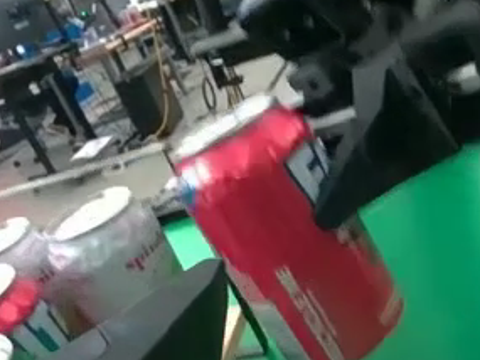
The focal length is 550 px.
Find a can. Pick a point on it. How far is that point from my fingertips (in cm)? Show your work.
Where the fingertips would meet: pixel (358, 283), depth ≈ 11.0 cm
Can: pixel (309, 273), depth ≈ 22.7 cm
Forward = object depth - fingertip depth = 22.7 - 11.0 = 11.7 cm
Right of the fingertips ≈ -1.0 cm
Down from the fingertips ≈ 1.6 cm
Straight-line distance = sqrt(forward^2 + right^2 + down^2) = sqrt(11.7^2 + (-1.0)^2 + 1.6^2) = 11.9 cm
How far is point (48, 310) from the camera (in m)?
0.282
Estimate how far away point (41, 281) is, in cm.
32.8
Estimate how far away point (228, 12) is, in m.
1.109
